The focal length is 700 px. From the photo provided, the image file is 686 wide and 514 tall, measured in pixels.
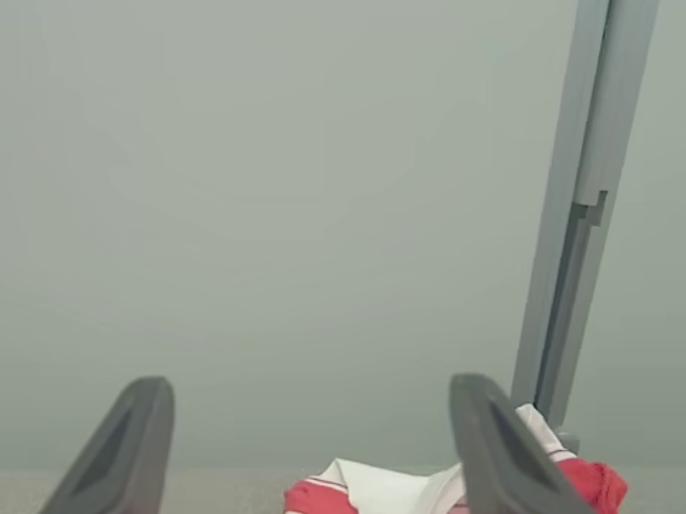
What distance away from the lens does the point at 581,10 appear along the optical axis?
0.646 meters

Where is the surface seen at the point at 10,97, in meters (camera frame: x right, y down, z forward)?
(-0.272, -0.131, 0.587)

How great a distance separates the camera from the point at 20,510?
0.365 meters

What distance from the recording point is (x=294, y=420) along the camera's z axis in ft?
2.298

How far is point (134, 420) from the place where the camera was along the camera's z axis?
0.297 ft

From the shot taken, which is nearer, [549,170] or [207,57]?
[207,57]

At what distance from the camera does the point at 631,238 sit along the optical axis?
0.714m

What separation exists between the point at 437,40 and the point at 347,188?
0.147 metres

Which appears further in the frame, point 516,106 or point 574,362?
point 574,362

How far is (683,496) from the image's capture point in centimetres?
42.3

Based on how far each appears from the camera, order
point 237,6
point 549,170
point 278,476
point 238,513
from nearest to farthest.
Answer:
point 238,513 → point 278,476 → point 237,6 → point 549,170

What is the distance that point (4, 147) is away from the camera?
595mm

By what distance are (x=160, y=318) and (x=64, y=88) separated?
0.213 metres

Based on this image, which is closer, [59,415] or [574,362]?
[59,415]

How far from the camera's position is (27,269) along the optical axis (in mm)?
622

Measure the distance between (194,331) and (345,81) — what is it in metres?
0.264

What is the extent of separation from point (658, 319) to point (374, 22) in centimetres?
42.1

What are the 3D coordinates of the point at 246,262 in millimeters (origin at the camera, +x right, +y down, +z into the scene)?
(-89, 6, 654)

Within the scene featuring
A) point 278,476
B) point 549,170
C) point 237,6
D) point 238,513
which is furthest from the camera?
point 549,170

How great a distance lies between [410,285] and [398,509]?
0.342 meters

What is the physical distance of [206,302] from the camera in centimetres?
65.6

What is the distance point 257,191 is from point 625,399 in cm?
45.9

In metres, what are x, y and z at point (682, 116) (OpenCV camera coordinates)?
(0.320, -0.132, 0.687)
